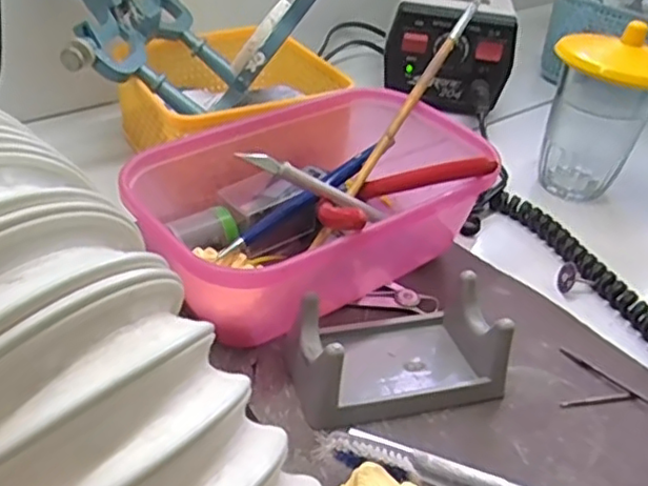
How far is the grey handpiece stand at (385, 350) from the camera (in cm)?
31.6
